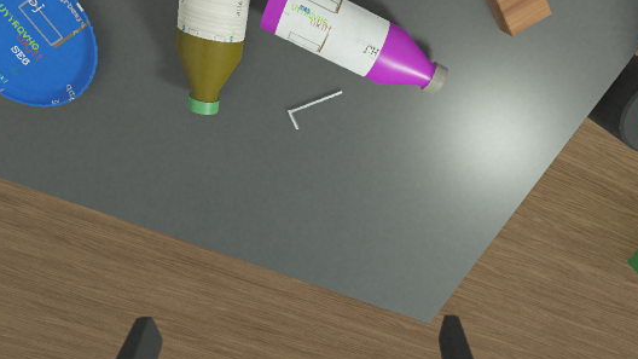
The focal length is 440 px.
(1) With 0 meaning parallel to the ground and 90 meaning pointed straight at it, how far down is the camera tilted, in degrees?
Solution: 61
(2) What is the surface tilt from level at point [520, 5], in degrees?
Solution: 0
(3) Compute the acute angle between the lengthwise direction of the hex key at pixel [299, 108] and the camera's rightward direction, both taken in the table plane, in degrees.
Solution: 23
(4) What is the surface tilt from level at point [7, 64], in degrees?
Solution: 0
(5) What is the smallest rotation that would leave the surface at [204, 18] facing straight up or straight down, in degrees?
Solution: 1
